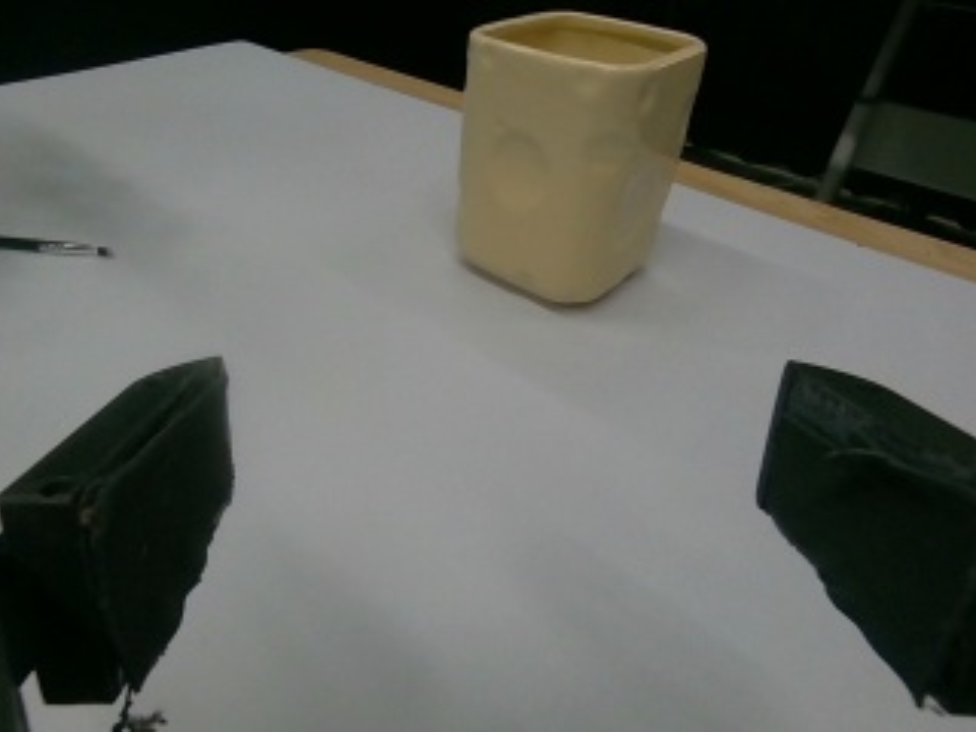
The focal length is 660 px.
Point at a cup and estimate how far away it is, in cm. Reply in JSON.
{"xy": [581, 80], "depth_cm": 24.8}
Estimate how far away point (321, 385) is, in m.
0.268
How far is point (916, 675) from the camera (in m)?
0.068
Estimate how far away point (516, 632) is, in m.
0.188
